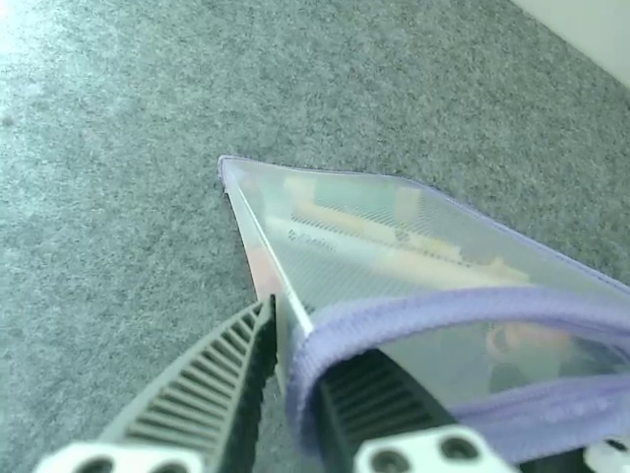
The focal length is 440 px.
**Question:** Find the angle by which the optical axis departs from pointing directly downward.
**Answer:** About 23°.

